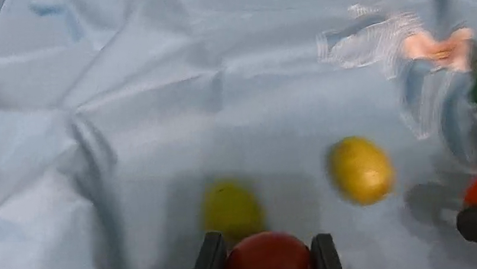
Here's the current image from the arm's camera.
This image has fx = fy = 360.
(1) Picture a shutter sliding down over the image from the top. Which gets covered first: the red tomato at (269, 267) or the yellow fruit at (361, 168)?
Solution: The yellow fruit.
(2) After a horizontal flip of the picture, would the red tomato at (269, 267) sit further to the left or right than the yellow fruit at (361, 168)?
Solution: Right.
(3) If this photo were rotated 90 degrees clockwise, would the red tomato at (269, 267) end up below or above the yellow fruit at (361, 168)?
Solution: Above.
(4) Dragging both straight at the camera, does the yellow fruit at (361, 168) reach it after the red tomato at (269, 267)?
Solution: Yes.
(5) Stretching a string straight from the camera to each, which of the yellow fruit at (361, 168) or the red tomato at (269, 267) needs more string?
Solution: The yellow fruit.
